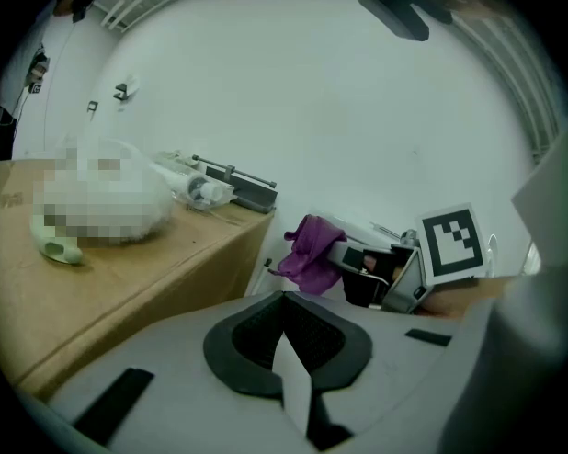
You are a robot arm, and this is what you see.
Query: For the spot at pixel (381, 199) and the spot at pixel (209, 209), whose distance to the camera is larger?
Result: the spot at pixel (381, 199)
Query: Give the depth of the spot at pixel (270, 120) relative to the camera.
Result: 40.5 centimeters
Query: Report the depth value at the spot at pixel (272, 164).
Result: 44.0 centimeters
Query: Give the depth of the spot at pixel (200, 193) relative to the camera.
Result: 23.4 centimeters
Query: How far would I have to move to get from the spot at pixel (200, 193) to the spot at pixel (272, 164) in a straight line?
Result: 28.1 centimeters
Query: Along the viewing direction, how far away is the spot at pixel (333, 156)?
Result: 40.8 centimeters
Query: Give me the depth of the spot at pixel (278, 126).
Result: 40.7 centimeters
